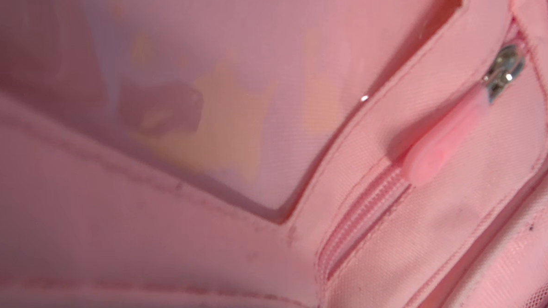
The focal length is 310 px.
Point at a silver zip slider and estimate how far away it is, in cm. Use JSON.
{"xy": [508, 64], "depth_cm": 8.4}
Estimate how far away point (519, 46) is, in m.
0.083
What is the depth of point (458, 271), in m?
0.113
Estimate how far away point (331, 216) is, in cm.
8.4
